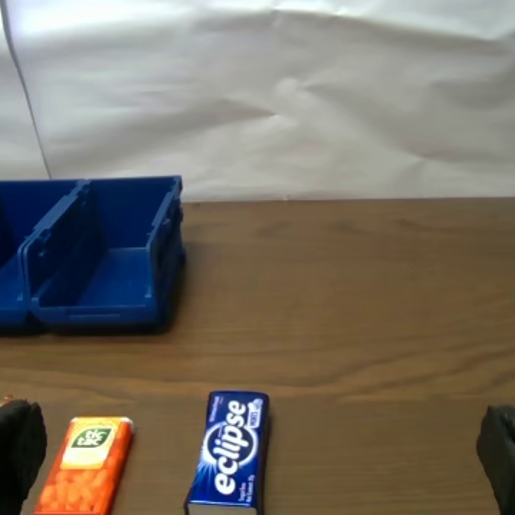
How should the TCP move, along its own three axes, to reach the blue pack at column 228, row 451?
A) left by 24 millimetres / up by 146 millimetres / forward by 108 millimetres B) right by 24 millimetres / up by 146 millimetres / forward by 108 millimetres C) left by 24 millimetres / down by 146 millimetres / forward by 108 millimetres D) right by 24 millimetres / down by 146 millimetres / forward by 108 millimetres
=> C
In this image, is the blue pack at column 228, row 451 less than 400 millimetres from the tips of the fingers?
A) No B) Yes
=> B
